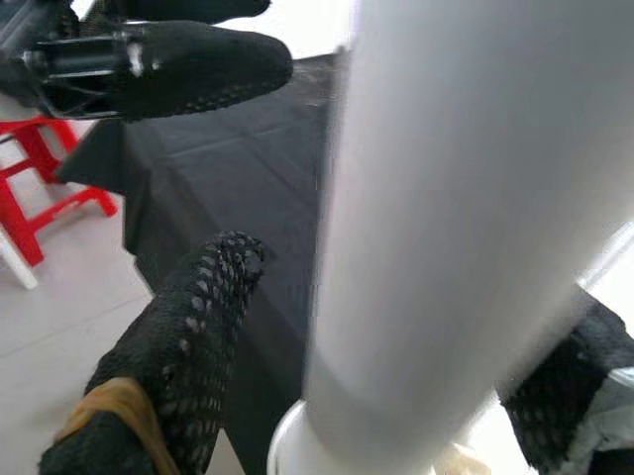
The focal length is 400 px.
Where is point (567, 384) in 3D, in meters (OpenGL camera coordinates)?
(0.037, -0.023, -0.061)

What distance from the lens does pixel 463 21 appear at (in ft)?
0.145

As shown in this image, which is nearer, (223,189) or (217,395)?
(217,395)

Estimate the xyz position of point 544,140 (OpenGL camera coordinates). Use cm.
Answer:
(2.6, 1.0, -4.7)

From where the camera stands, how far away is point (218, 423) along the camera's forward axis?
0.216 ft

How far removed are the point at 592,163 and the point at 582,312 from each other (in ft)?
0.095

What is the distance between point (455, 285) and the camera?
0.055m

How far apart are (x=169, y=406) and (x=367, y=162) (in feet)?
0.148

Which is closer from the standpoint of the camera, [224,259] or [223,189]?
[224,259]

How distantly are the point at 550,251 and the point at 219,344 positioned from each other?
0.170ft

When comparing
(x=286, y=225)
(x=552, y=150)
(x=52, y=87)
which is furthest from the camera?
(x=286, y=225)

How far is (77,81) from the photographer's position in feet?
0.273

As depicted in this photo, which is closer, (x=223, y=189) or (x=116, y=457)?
(x=116, y=457)

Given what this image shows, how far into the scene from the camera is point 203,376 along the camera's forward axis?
0.205ft

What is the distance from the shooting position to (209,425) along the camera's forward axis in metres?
0.063

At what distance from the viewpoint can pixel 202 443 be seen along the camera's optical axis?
0.061 meters

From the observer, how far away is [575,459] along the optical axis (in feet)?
0.197

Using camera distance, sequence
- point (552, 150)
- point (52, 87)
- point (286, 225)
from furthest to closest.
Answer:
point (286, 225) > point (52, 87) > point (552, 150)

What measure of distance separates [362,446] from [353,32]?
0.218ft

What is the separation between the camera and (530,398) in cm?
6.6

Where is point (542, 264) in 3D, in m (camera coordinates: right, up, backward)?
(0.030, -0.005, -0.055)

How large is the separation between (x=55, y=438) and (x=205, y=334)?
2.4 centimetres
